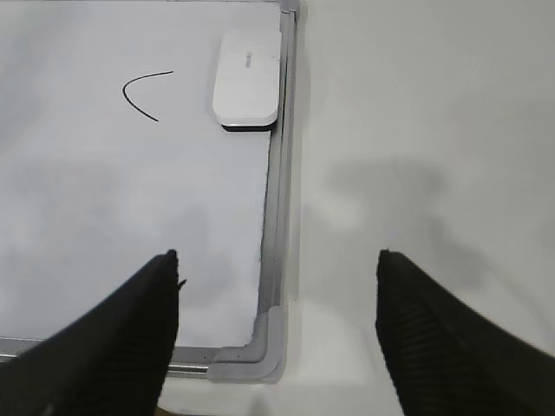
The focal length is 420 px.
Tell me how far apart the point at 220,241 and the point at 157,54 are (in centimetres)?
25.3

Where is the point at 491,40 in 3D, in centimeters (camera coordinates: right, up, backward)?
(24.1, 17.3, -48.8)

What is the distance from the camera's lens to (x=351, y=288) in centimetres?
33.0

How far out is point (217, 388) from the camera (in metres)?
0.291

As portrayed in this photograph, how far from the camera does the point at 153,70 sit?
46.2 centimetres

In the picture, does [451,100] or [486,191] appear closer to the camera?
[486,191]

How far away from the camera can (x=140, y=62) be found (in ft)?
1.543

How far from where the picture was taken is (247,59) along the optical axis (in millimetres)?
423

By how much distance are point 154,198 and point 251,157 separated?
0.094 meters

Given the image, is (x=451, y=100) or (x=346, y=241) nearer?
(x=346, y=241)

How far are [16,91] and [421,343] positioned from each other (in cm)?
49.2

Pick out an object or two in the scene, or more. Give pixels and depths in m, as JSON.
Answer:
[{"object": "eraser", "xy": [246, 78], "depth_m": 0.408}]

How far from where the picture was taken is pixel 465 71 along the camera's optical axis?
1.510ft

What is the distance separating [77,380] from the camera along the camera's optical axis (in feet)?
0.210

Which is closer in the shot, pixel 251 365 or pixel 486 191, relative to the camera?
pixel 251 365

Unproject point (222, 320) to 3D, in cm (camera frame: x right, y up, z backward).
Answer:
(-4.0, -9.1, -30.2)

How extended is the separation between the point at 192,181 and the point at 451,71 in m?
0.300

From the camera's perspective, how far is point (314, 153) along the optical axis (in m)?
0.402
